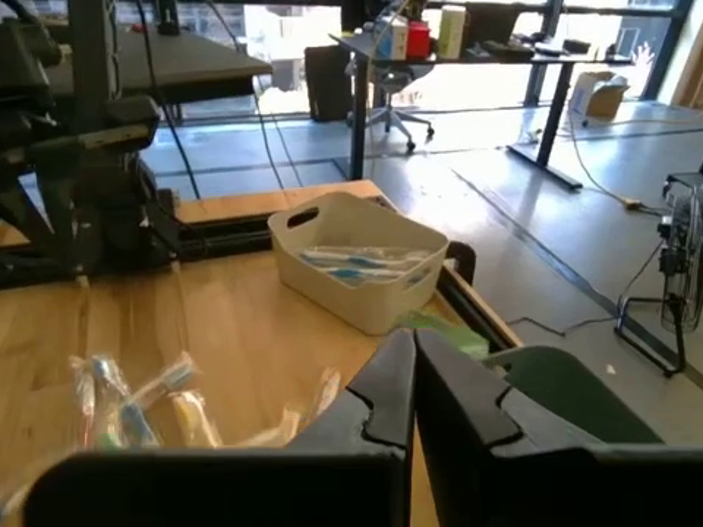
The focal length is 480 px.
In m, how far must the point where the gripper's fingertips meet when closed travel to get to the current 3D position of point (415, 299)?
0.438

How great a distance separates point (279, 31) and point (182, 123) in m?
0.965

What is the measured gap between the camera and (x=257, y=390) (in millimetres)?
464

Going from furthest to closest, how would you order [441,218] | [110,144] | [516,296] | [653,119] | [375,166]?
[653,119] → [375,166] → [441,218] → [516,296] → [110,144]

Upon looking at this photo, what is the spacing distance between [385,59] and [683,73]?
3729 millimetres

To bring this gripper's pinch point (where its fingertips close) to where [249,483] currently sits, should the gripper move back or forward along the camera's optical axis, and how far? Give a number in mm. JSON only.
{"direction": "back", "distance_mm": 73}

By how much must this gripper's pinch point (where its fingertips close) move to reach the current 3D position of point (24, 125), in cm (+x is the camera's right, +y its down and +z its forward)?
(-21.4, -10.2, 18.7)

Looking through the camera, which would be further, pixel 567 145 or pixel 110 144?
pixel 567 145

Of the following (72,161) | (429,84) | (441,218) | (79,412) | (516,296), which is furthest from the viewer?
(429,84)

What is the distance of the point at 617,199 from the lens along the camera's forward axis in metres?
2.844

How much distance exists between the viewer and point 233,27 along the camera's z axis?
326.2cm

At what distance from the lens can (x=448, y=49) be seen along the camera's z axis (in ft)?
7.276

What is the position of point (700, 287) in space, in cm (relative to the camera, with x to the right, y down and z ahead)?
(120.3, 8.3, 156.3)

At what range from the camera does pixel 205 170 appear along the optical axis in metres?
2.875

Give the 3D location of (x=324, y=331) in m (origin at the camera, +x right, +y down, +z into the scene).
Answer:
(-0.029, 0.077, 0.537)

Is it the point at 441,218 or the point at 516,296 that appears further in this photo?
the point at 441,218

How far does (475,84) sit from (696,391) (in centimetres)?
306.7

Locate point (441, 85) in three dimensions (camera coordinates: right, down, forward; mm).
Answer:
(743, -1457, 3842)

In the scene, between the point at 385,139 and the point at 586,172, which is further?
the point at 385,139

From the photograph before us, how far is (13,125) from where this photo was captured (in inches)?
11.50

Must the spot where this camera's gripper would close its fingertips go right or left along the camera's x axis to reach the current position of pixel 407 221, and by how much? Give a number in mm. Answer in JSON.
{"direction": "right", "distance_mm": 56}

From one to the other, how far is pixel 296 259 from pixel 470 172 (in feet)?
9.032

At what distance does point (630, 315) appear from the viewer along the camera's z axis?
1.881 metres

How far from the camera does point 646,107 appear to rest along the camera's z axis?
15.056 feet

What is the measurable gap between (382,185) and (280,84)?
132.4 cm

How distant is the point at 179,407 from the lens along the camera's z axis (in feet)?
1.261

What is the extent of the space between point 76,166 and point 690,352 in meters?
2.092
